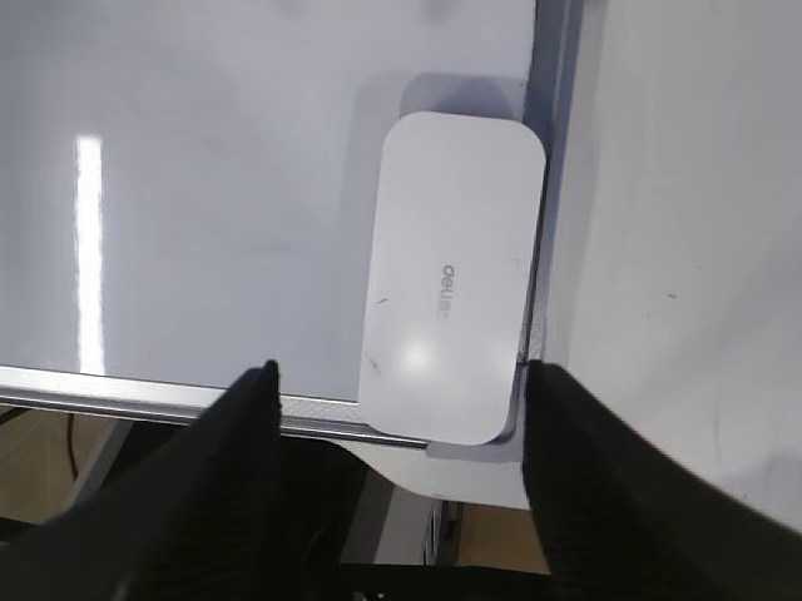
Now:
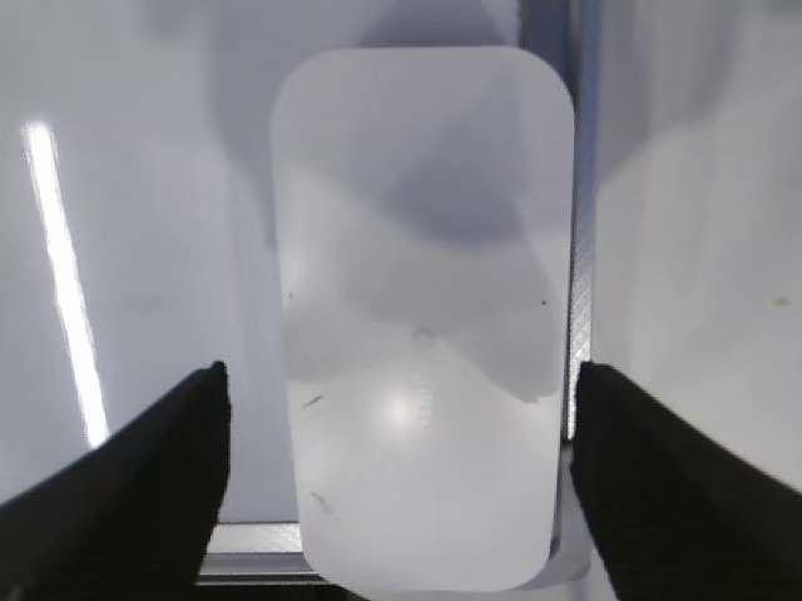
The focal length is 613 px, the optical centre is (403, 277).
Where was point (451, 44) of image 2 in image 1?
[484, 117]
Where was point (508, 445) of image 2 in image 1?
[488, 343]
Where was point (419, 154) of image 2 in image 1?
[460, 172]
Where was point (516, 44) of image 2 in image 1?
[521, 122]
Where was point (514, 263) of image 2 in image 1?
[504, 237]
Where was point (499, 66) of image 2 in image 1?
[508, 132]
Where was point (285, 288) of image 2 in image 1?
[377, 235]
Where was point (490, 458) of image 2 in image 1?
[477, 350]
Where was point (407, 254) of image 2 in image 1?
[447, 225]
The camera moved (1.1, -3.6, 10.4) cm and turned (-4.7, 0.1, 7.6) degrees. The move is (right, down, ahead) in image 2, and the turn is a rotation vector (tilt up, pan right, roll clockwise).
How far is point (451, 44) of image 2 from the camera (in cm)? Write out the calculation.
Same point in image 1: (484, 117)
Lens distortion: small
Corrected for the turn = (484, 117) rotated by (4.7, -0.1, -7.6) degrees = (459, 53)
Shift in y = 53 - 44 = 9 px, too small to triangulate
Estimated depth ≈ 14.5 cm
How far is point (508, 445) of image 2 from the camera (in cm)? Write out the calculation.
Same point in image 1: (488, 343)
Lens distortion: small
Corrected for the turn = (488, 343) rotated by (4.7, -0.1, -7.6) degrees = (491, 281)
Shift in y = 281 - 445 = -164 px
Pixels from centre = 281 - 277 = 4 px
Depth = (focal length · move down - pixels from centre · move ahead) / shift = (613 · (-3.6) - 4 · 10.4) / (-164) = (-2206.8 - 41.6) / (-164) = -2248.4 / (-164) = 13.7 cm
